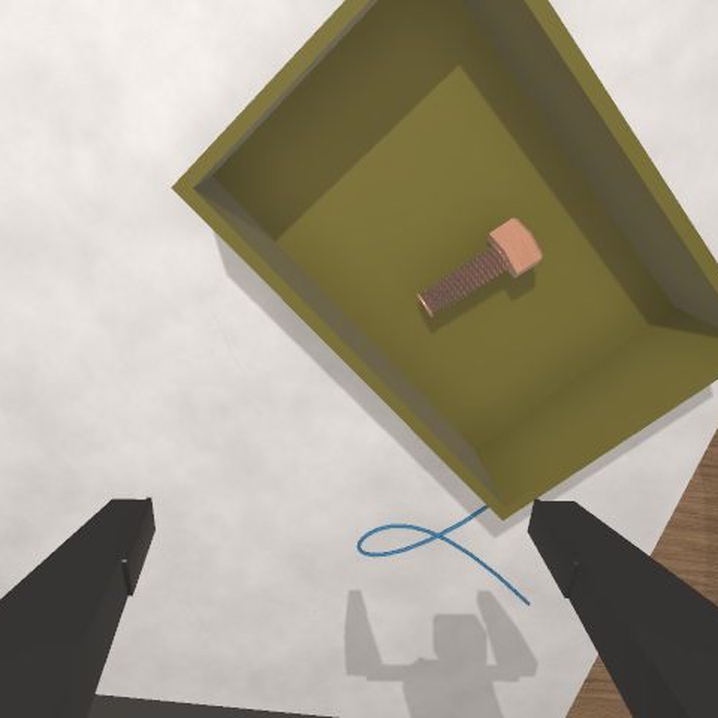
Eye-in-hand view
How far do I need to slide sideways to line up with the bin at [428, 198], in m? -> Best guess: 0.076 meters right.
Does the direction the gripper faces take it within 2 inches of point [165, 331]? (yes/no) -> No.
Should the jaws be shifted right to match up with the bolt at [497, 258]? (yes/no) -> Yes.
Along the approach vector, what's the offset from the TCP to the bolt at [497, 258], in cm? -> 24.9 centimeters in the pointing direction.
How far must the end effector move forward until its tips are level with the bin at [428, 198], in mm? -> 273 millimeters.
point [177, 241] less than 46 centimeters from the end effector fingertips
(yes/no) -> Yes.
